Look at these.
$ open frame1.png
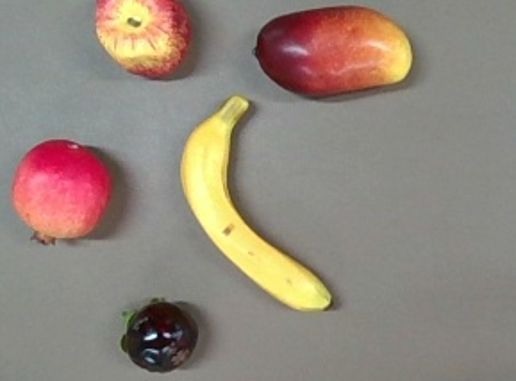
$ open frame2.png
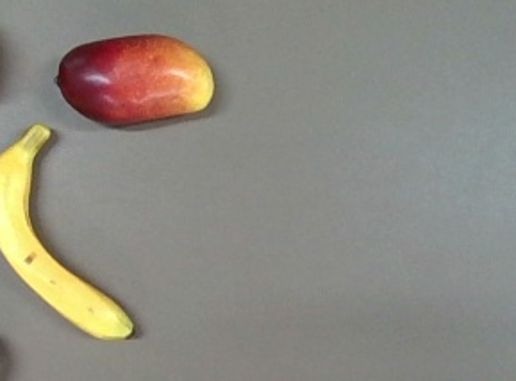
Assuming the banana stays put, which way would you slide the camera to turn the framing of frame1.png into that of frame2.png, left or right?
right
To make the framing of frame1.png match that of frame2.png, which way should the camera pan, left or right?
right
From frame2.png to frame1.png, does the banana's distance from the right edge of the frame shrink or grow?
shrink
